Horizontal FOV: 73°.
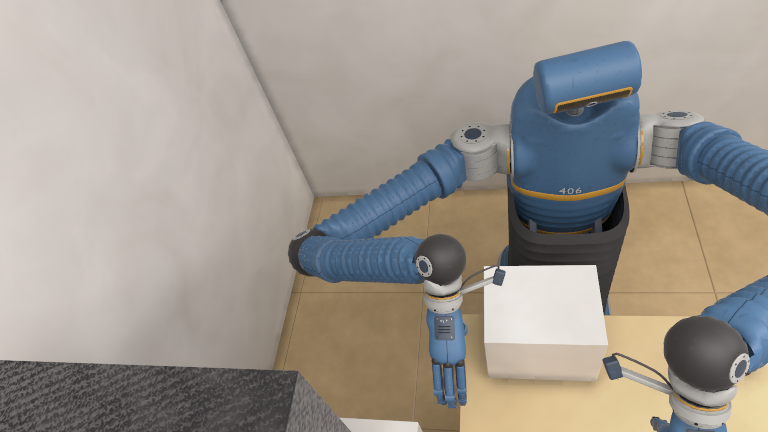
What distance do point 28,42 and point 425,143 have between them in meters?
1.641

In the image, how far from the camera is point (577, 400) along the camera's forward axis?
4.155 feet

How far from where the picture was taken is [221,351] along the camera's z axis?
1.916 m

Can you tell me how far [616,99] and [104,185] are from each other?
1273mm

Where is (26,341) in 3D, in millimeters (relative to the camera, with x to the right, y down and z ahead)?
(-779, 274, 1143)

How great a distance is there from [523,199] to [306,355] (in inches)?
51.22

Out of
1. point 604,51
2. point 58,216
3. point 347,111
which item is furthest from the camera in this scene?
point 347,111

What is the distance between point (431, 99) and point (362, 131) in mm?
380

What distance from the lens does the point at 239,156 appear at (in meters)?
2.095

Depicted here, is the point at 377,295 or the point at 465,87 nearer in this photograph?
the point at 465,87

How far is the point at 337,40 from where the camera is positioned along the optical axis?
6.804 ft

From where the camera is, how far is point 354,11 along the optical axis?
6.442 ft

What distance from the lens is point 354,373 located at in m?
2.237

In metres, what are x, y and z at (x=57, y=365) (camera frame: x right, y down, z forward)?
(-0.486, 0.222, 0.780)

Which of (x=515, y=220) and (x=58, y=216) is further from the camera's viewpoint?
(x=515, y=220)

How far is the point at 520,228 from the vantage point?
1458 millimetres

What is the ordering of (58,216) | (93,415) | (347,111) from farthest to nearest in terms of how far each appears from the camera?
(347,111)
(58,216)
(93,415)

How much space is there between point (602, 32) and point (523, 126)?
2.969ft

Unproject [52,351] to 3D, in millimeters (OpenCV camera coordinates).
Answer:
(-763, 312, 1207)

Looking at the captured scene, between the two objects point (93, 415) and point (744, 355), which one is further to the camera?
point (93, 415)

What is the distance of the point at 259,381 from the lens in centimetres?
69.9

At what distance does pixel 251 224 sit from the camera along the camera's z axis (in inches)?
85.66

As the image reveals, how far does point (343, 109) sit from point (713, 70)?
148.6cm
